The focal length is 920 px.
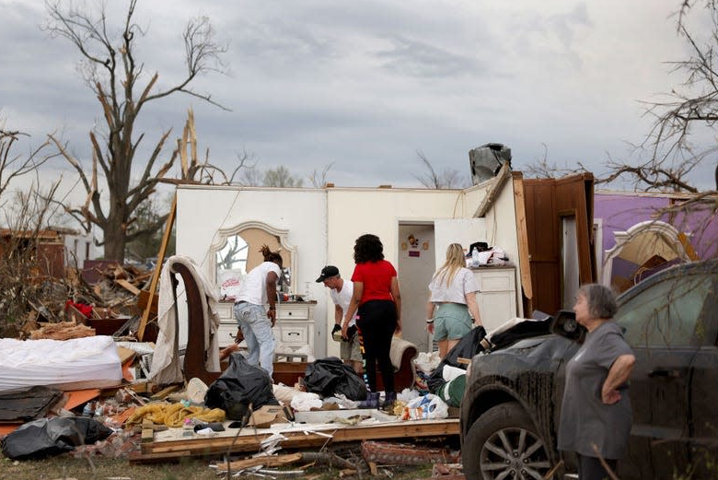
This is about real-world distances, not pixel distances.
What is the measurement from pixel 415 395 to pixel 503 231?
15.3 ft

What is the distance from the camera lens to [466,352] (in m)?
10.4

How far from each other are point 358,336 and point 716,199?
724 cm

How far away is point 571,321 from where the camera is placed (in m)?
5.38

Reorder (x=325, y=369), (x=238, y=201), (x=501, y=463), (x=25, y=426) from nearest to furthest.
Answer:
(x=501, y=463) → (x=25, y=426) → (x=325, y=369) → (x=238, y=201)

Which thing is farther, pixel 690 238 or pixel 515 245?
pixel 515 245

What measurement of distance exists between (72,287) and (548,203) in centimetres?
1162

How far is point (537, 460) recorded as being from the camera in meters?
5.77

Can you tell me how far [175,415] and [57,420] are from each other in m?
1.20

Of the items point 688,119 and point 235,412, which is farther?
point 235,412

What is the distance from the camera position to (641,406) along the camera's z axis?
16.1 ft

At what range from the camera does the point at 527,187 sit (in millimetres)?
14566

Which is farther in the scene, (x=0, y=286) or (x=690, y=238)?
(x=0, y=286)

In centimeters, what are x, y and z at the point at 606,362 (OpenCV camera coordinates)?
(127, 63, 470)

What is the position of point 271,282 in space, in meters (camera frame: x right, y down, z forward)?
(-1.07, 0.52, 11.19)

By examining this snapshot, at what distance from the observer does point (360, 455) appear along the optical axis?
8.54 metres

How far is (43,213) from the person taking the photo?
15.8m

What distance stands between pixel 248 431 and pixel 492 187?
7.34 meters

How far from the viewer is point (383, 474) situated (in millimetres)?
7890

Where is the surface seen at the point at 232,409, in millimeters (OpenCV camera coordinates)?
(-1327, 1775, 9615)

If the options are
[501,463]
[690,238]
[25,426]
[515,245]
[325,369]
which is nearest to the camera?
[690,238]

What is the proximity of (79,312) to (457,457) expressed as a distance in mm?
10809

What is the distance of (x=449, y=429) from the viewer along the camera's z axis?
871cm
